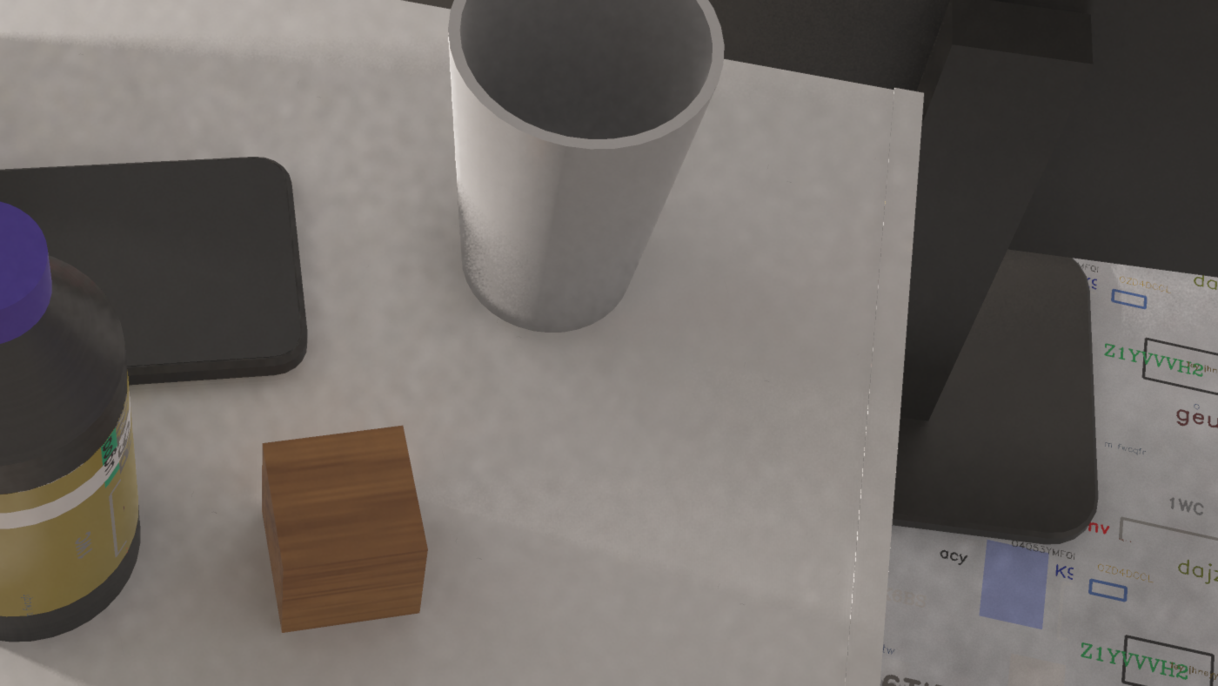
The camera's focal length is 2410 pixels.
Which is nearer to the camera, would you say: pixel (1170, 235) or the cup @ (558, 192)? The cup @ (558, 192).
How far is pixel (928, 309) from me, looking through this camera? 1073 mm.
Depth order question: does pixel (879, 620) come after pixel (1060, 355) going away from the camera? No.
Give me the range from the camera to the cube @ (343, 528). 603 mm.
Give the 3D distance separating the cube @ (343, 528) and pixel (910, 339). 533 mm.
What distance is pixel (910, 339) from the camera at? 1094 mm.
